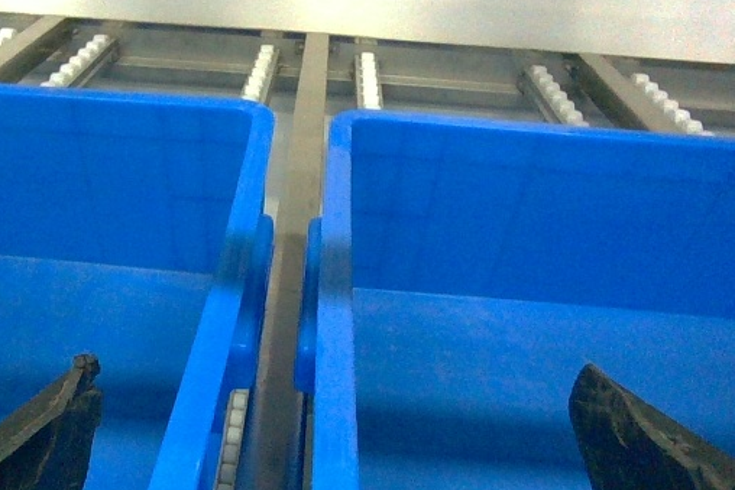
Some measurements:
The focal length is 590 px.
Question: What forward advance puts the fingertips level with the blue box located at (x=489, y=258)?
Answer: about 33.0cm

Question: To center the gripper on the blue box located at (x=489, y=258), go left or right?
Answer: right

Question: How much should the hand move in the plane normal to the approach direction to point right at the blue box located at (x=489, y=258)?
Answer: right: 15.1cm, down: 16.1cm

